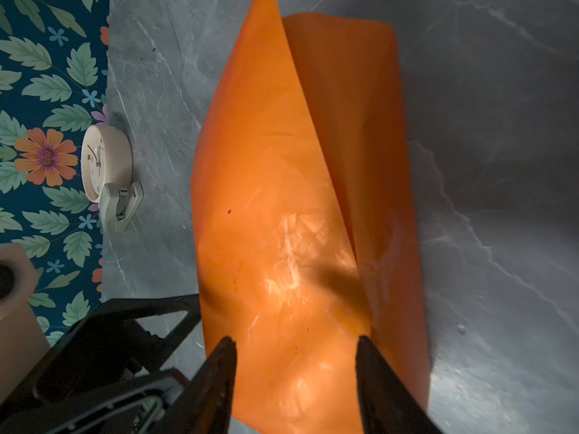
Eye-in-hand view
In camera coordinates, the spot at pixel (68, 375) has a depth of 0.150 m.
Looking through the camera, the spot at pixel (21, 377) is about 0.138 m away.
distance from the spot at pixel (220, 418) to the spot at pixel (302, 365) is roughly 0.042 m
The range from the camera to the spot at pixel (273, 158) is 0.107 m.
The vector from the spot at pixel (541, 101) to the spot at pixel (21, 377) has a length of 0.316 m.
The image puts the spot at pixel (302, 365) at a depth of 0.114 m.
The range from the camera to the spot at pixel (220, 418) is 0.086 m.
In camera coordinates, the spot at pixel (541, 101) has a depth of 0.126 m.
